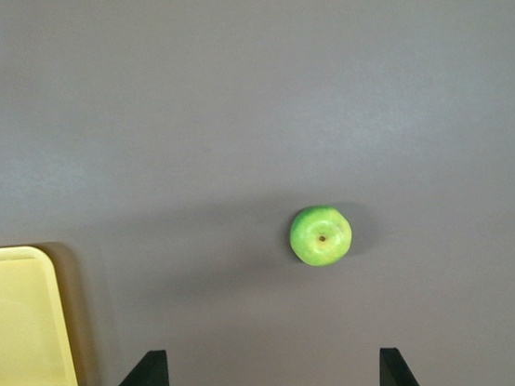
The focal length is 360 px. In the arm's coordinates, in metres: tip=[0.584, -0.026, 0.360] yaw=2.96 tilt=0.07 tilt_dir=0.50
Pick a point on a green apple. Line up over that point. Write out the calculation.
Green apple: pixel (321, 232)
Where the gripper would land: (300, 232)
Gap right in the picture ~ 0.027 m
Gap up in the picture ~ 0.002 m
Picture right, in the arm's axes = (cos(yaw), sin(yaw)) = (cos(2.96), sin(2.96)) = (-0.984, 0.181)
Picture up, in the arm's axes = (-sin(yaw), cos(yaw)) = (-0.181, -0.984)
Move = gap right * picture right + gap up * picture up = 0.027 * (-0.984, 0.181) + 0.002 * (-0.181, -0.984) = (-0.027, 0.003) m
Target = tip + move = (0.584, -0.026) + (-0.027, 0.003) = (0.557, -0.023) m
Distance to move = sqrt((-0.027)**2 + 0.003**2) = 0.027 m
Lined up already (within 0.02 m)? 0.027 >= 0.02, so no
